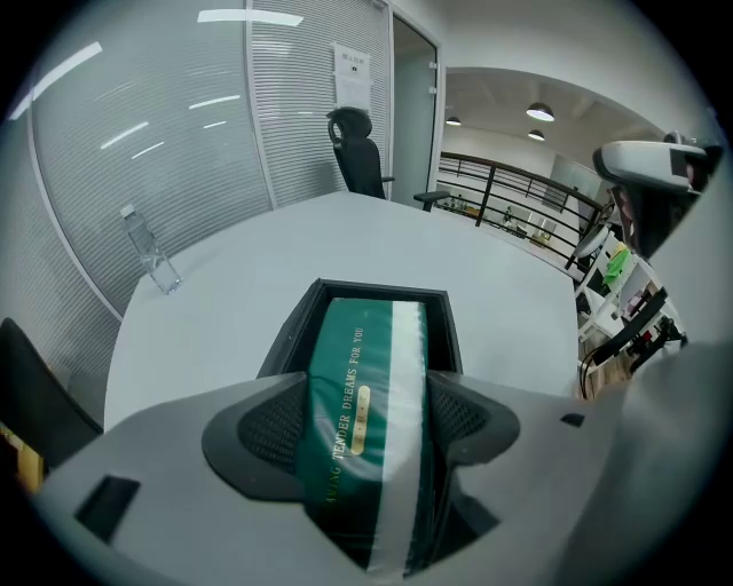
distance from camera to the black office chair near (362, 163)? -> 70.9cm
Tell me if the green tissue pack near (357, 383) is farther away than the white table near (229, 286). True or false? -> false
From the camera, how far is point (488, 155)? -> 276.9cm
What distance is there between the green tissue pack near (357, 383) and the white table near (229, 286)? -> 35.5cm
